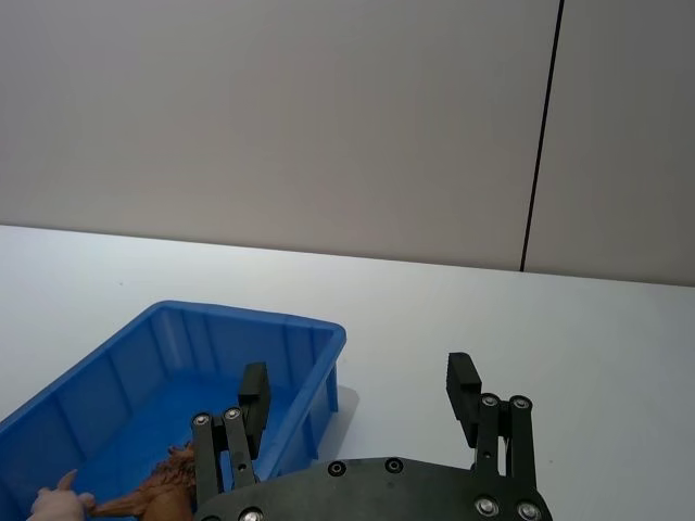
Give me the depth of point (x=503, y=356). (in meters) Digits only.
0.399

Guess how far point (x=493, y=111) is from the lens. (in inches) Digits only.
18.8

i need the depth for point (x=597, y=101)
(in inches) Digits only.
17.5

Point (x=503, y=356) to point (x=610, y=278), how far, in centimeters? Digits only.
22.9

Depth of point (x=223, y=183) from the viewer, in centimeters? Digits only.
61.2

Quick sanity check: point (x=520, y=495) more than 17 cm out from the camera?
No.

